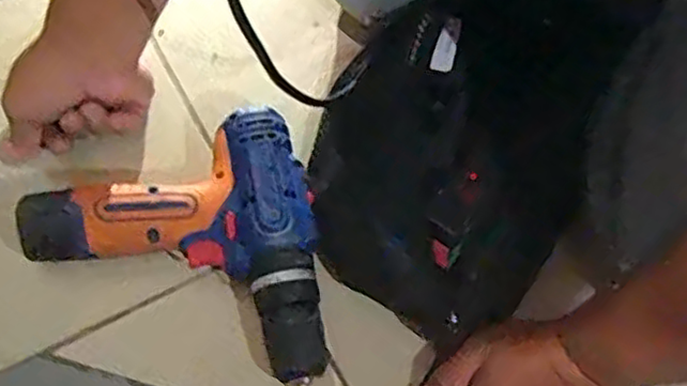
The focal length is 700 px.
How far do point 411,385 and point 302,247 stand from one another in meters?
0.125

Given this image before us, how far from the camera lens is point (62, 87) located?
48.3 cm

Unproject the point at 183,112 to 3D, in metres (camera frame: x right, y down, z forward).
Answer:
(-0.130, -0.062, 0.562)

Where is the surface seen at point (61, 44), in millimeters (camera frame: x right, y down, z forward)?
(-189, -97, 468)

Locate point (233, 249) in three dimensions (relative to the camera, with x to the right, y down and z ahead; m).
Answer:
(-0.077, 0.040, 0.476)

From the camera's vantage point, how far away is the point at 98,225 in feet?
1.534

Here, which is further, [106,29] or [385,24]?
[385,24]

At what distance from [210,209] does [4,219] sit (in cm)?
16.4

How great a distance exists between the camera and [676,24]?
0.458 m

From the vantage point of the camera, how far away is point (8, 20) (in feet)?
1.941

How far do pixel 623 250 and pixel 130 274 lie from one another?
0.337 meters

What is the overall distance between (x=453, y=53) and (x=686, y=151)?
171 mm

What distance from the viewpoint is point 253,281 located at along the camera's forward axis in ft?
1.540

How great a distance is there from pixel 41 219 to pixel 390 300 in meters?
0.251

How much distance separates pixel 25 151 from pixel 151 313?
16.5cm

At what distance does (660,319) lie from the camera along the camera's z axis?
365 millimetres

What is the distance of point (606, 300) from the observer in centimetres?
43.3

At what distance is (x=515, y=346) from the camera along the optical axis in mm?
451

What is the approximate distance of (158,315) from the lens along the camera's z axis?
0.491 meters
